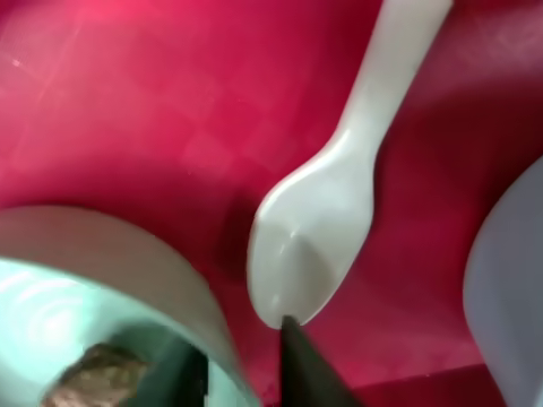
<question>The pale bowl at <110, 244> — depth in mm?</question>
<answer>83</answer>
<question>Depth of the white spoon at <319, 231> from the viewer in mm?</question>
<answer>106</answer>
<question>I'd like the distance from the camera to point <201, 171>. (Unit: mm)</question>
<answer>103</answer>
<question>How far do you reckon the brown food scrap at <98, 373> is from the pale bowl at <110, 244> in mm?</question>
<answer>41</answer>
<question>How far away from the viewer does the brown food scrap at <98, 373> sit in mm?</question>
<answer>97</answer>
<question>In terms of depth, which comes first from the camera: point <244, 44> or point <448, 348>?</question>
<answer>point <244, 44></answer>
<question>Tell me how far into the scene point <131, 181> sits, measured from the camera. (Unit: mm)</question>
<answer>101</answer>
